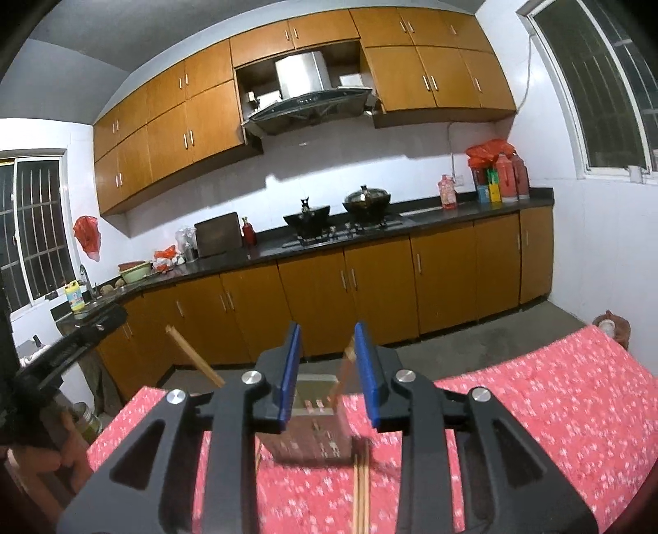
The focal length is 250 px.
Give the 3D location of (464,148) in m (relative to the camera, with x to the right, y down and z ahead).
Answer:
(1.121, -0.981, 1.684)

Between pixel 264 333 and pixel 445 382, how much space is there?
1.301 m

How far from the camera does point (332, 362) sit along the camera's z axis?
61.30 inches

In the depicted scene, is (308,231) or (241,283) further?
(308,231)

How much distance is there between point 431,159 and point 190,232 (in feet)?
6.707

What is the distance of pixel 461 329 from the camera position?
4.985 ft

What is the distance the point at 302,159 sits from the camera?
179.5 centimetres

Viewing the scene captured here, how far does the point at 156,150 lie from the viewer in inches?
56.64

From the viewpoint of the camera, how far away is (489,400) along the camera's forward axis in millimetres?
61

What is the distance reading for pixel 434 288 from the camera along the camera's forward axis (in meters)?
1.410

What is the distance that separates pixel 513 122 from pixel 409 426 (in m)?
2.280

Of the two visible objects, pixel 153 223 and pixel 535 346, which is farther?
pixel 153 223

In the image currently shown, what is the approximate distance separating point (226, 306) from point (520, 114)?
2.550 m

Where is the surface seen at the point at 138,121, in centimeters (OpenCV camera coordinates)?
(-155.1, -120.2, 136.8)

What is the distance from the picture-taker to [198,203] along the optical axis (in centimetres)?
191.3

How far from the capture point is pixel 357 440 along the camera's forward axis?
0.333 m

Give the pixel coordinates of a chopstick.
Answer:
[345,376]

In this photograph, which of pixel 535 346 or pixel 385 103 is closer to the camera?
pixel 535 346
